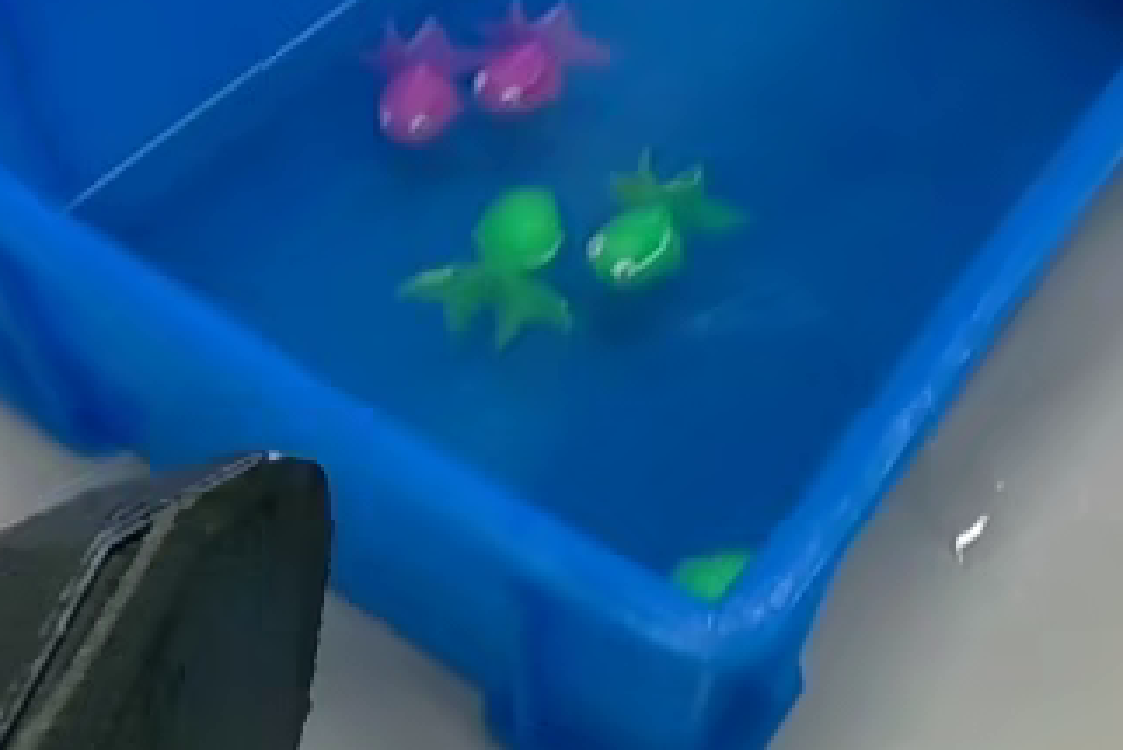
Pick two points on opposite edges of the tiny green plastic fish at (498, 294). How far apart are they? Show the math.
Real size: about 3.2 cm
Edges: (455, 334), (564, 236)
Size in the image = sqrt((564 - 455)^2 + (334 - 236)^2) = 147 px
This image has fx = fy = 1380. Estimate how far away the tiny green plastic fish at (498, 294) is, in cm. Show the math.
Distance from the camera = focal length * real size / size in the image = 1380 * 3.2 / 147 = 30.0 cm
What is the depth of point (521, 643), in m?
0.211
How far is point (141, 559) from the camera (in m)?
0.070
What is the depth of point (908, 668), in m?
0.274
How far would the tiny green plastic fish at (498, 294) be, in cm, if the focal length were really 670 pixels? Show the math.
Distance from the camera = focal length * real size / size in the image = 670 * 3.2 / 147 = 14.6 cm
